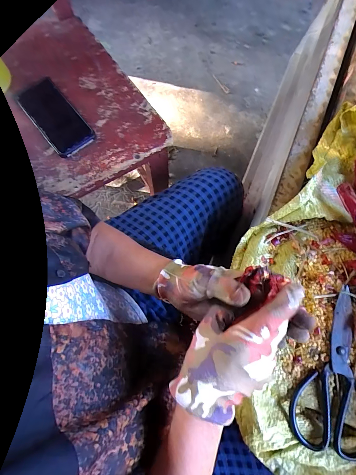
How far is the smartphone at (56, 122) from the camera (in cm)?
47.8
